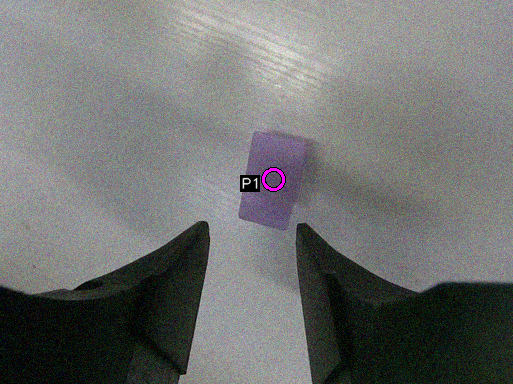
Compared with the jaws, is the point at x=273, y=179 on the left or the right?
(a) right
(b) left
(a)
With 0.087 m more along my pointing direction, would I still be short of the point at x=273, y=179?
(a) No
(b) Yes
(a)
